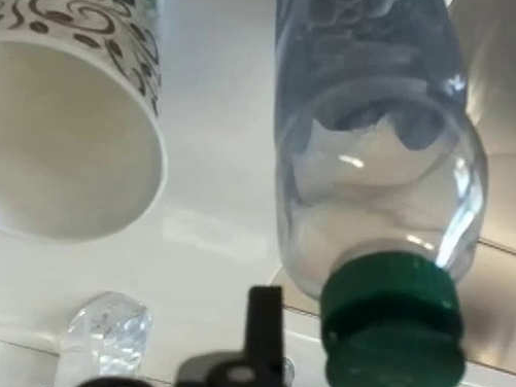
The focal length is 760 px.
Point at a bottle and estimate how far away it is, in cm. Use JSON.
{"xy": [378, 143], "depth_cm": 17.5}
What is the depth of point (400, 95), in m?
0.18
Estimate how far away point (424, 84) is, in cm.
18.3
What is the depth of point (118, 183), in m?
0.28
